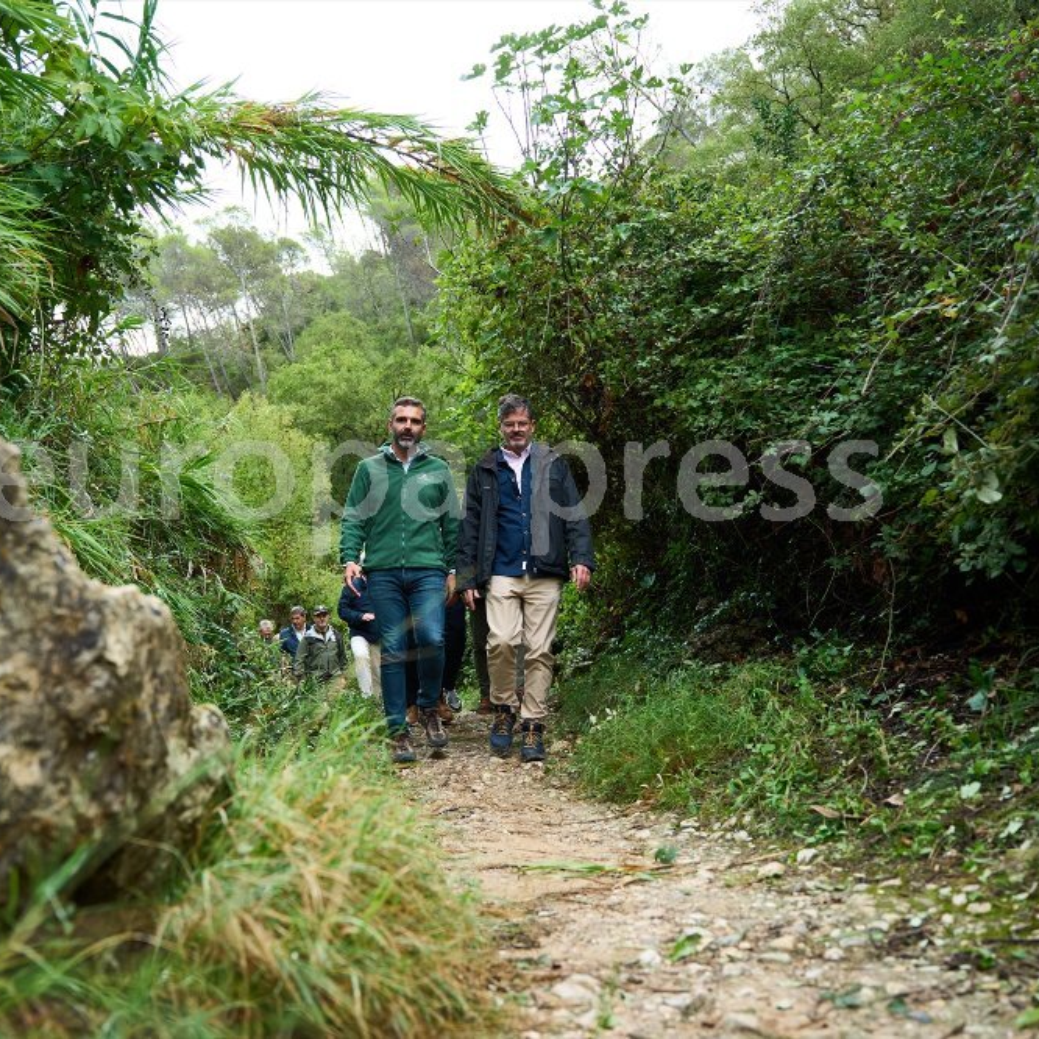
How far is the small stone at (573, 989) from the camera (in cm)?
292.7
